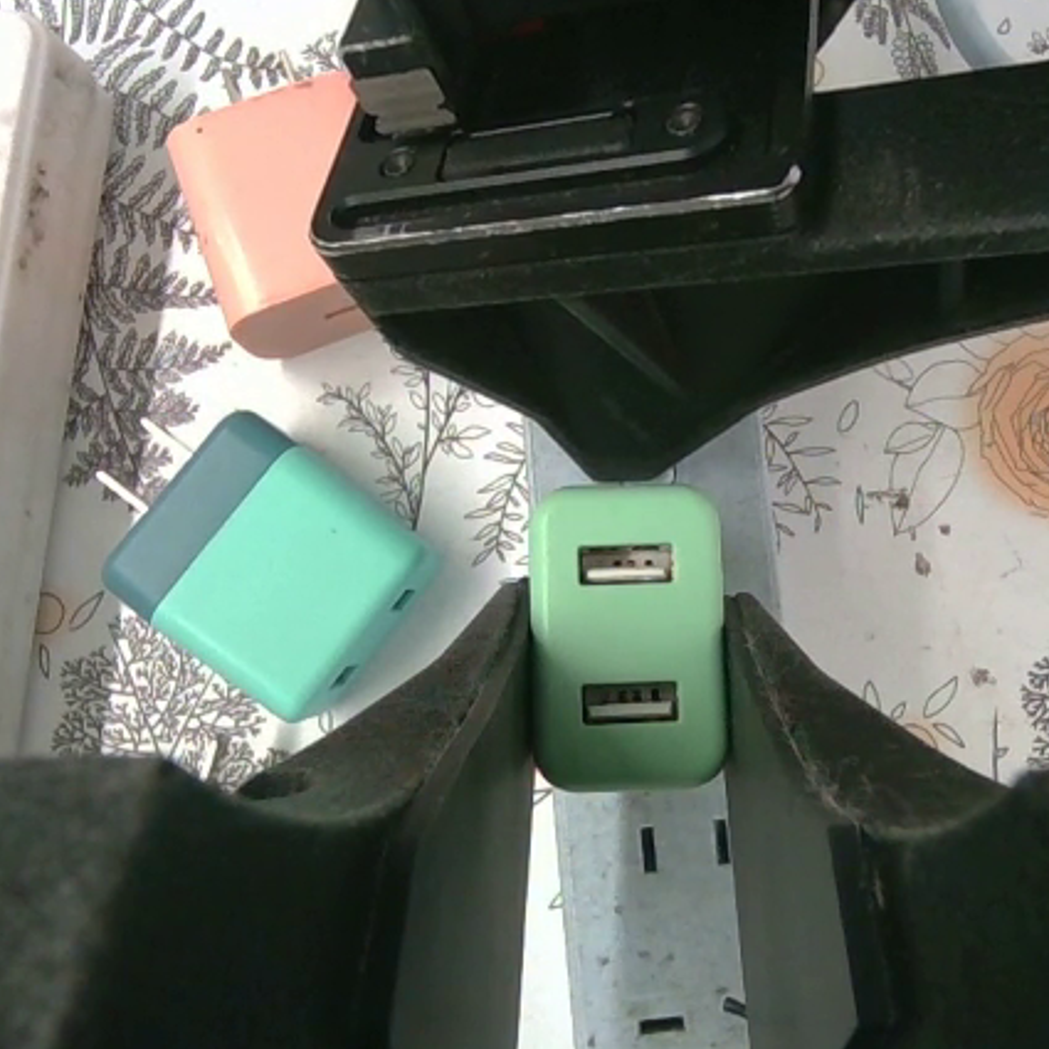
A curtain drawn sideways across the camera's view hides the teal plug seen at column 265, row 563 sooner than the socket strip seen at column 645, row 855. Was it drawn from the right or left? left
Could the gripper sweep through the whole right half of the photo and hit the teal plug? no
